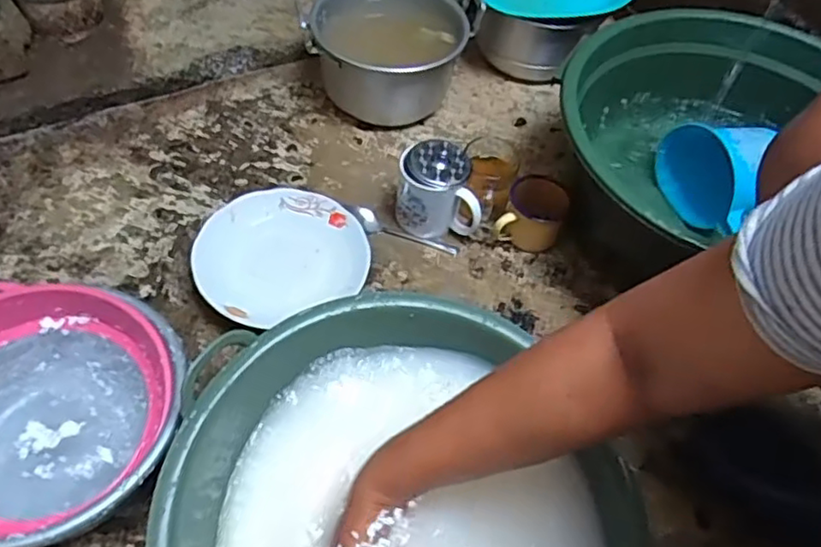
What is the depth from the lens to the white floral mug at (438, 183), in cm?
79.9
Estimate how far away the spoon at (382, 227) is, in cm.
81.0
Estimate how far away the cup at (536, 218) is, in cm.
80.8
